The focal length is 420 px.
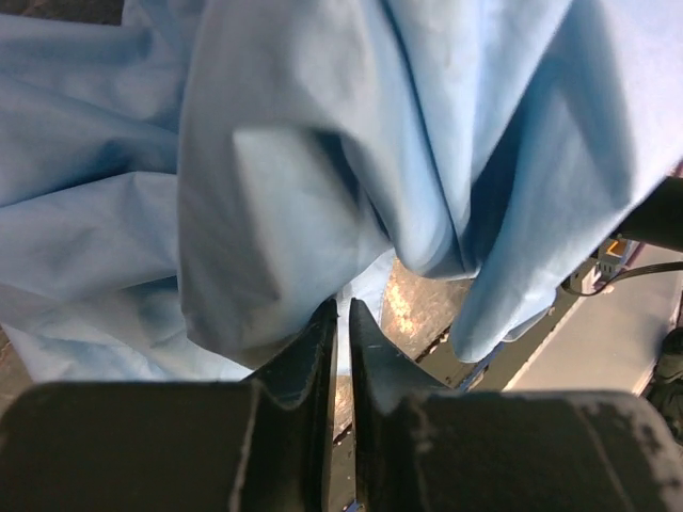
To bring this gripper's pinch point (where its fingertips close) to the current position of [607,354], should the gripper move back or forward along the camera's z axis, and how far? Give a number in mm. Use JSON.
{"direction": "forward", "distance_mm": 396}

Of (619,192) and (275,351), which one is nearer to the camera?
(619,192)

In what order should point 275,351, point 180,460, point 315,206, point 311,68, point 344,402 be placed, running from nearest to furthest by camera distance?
point 180,460
point 311,68
point 315,206
point 275,351
point 344,402

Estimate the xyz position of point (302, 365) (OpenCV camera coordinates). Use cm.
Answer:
(-1.0, 2.3, 8.9)

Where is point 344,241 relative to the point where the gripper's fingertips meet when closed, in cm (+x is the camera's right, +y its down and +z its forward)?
(0.1, -2.4, -3.3)

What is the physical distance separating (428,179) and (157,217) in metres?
0.090

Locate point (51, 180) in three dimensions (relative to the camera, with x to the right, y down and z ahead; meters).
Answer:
(-0.087, -0.022, 0.121)

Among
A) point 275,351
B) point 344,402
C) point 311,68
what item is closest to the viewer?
point 311,68

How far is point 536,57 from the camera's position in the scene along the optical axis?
84 mm

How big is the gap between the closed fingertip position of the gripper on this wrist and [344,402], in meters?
0.105

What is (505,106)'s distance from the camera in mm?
91

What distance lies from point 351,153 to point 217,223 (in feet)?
0.131

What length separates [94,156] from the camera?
0.124 m

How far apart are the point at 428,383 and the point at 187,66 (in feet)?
0.385

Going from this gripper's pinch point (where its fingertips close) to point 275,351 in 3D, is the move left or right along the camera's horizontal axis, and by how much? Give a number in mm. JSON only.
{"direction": "left", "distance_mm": 20}

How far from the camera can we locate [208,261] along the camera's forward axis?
0.376ft

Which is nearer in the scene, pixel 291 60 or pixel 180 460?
pixel 180 460

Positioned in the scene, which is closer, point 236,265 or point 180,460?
point 180,460

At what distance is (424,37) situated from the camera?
0.267ft

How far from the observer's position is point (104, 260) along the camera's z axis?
13.0 cm

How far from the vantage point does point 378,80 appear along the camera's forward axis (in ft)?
0.281

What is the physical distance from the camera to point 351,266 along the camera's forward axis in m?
0.124

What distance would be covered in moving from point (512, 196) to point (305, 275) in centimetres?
5.7

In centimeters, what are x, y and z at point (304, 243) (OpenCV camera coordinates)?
(-1.1, -0.4, 11.0)

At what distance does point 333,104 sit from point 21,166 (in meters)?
0.094

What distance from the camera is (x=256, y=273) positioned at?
11.1 cm
